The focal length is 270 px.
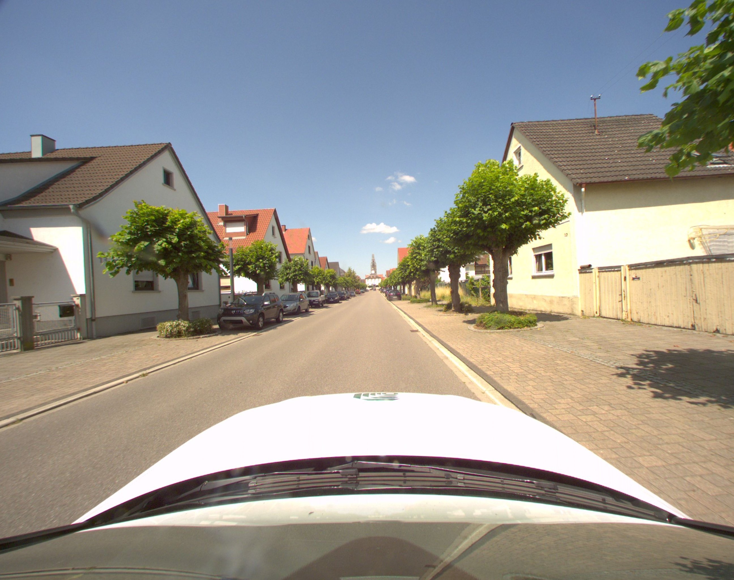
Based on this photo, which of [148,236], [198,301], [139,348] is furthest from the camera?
[198,301]

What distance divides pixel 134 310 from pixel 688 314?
19.0m

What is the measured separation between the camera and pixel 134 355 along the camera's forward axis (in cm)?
779

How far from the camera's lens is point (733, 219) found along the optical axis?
396 inches

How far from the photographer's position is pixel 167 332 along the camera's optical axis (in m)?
10.1

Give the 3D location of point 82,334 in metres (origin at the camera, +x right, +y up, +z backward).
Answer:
(-10.57, -1.65, -10.04)

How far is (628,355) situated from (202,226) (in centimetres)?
1334

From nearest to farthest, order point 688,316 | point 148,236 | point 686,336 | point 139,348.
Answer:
point 686,336, point 688,316, point 139,348, point 148,236

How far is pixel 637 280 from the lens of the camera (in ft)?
26.1

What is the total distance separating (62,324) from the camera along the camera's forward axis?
9.58 m

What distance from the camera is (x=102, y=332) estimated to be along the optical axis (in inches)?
422

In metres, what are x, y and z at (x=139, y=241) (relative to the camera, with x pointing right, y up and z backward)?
(-7.85, 1.56, -9.28)

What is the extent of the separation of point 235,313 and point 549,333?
11.4 metres

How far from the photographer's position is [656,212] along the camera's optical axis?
33.2 ft

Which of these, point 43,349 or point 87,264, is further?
point 87,264

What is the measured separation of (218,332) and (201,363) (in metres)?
5.23

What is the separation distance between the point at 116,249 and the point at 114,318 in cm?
347

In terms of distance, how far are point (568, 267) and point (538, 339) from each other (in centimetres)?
549

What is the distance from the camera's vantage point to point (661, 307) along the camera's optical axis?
24.0 ft

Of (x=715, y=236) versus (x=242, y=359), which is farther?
(x=715, y=236)

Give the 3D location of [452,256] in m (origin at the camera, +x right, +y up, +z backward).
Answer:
(3.49, 1.39, -11.96)

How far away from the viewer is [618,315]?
342 inches

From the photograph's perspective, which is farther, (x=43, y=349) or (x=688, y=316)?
(x=43, y=349)
